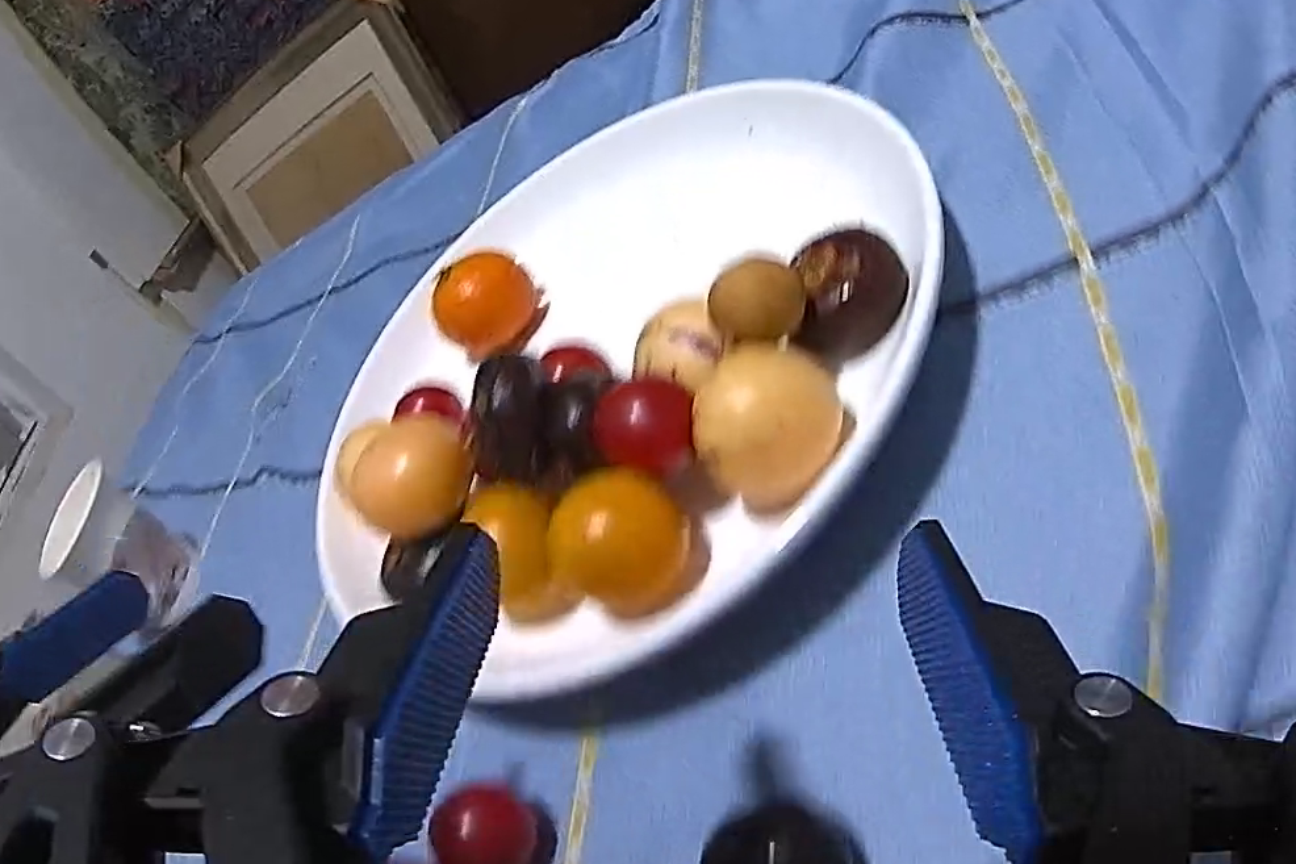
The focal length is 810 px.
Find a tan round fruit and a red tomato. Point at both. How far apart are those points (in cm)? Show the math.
Tan round fruit: at (759, 299), depth ≈ 21.3 cm
Red tomato: at (642, 418), depth ≈ 21.1 cm
Gap across the image ≈ 4.4 cm
Depth gap = 21.3 - 21.1 = 0.2 cm
Total distance = √(gap across the image² + depth gap²) = √(4.4² + 0.2²) = 4.4 cm
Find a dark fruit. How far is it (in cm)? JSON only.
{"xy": [773, 863], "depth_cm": 13.9}
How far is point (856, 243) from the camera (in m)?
0.230
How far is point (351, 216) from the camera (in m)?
0.601
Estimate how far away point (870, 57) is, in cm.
33.3
